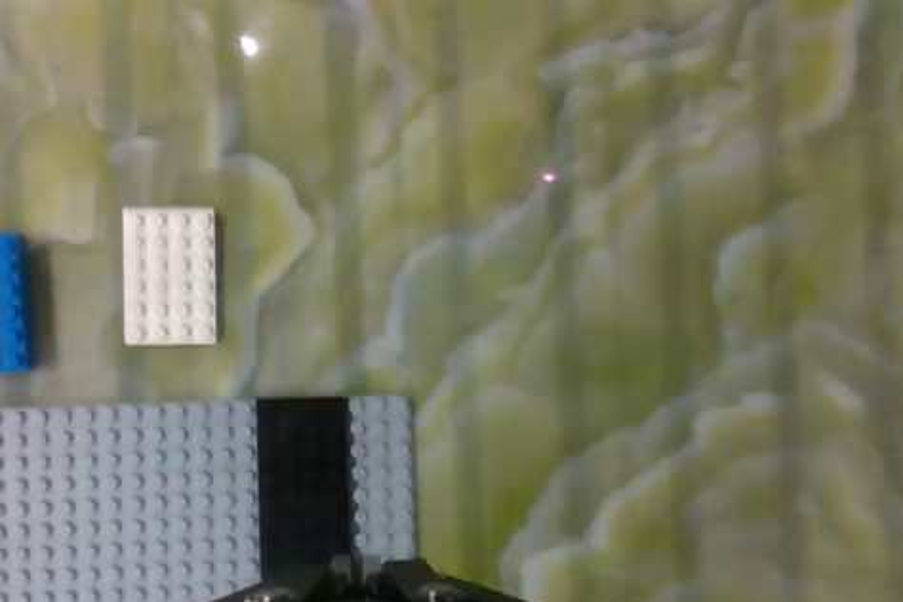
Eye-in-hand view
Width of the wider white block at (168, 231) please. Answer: 3.2cm
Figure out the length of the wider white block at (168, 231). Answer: 4.7cm
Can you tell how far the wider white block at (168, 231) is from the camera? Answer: 29.9cm
